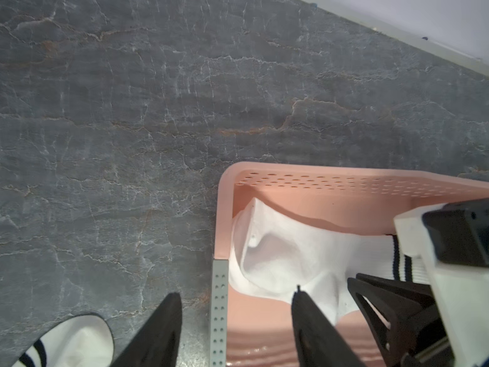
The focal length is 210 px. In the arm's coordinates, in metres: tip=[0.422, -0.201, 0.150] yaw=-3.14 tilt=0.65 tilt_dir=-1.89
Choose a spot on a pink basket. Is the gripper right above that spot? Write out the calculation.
Pink basket: at (340, 199)
Going straight down, the gripper lands at: (215, 275)
Gap right in the picture: about 0.165 m
Gap up in the picture: about 0.058 m
Picture right, in the arm's axes = (cos(yaw), sin(yaw)) = (cos(-3.14), sin(-3.14)) = (-1.000, -0.002)
Picture up, in the arm's axes = (-sin(yaw), cos(yaw)) = (0.002, -1.000)
Move = gap right * picture right + gap up * picture up = 0.165 * (-1.000, -0.002) + 0.058 * (0.002, -1.000) = (-0.165, -0.058) m
New position = tip + move = (0.422, -0.201) + (-0.165, -0.058) = (0.257, -0.259) m
Distance to move = sqrt((-0.165)^2 + (-0.058)^2) = 0.175 m
Lined up (within 0.02 m)? 0.175 >= 0.02, so no
